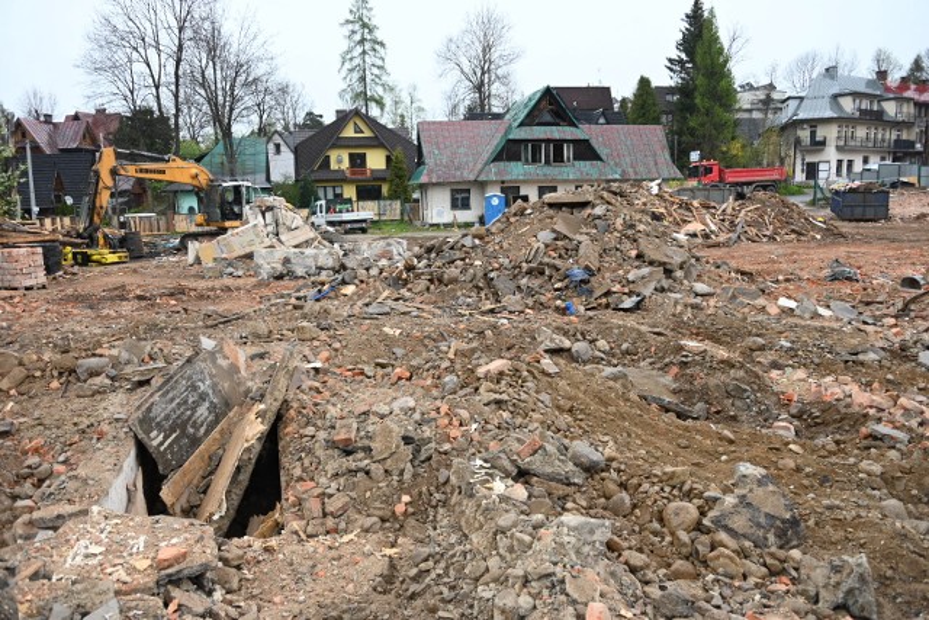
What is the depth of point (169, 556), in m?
4.371
